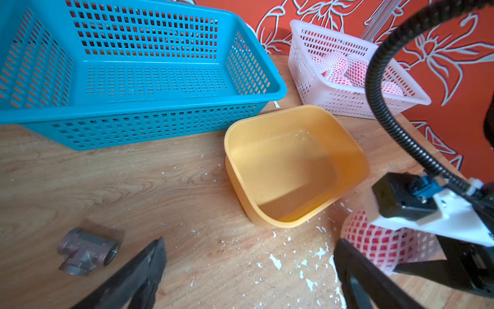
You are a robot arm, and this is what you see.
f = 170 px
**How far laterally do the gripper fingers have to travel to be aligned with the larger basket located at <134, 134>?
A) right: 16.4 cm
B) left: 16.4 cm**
B

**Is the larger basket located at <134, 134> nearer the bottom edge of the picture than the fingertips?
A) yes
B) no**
B

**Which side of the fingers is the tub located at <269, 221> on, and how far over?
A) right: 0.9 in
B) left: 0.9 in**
A

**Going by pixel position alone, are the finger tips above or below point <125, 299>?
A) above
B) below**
A

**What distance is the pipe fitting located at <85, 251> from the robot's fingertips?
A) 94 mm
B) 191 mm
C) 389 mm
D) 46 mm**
B

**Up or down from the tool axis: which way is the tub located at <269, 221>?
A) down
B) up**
A

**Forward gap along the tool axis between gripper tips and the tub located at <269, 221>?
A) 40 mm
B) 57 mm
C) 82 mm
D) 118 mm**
C

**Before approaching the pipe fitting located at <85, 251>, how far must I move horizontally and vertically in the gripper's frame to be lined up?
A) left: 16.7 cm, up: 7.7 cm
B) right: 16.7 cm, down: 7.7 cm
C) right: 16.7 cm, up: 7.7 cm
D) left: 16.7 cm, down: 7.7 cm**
D

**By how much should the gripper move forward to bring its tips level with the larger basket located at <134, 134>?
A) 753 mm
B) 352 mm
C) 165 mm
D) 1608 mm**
C

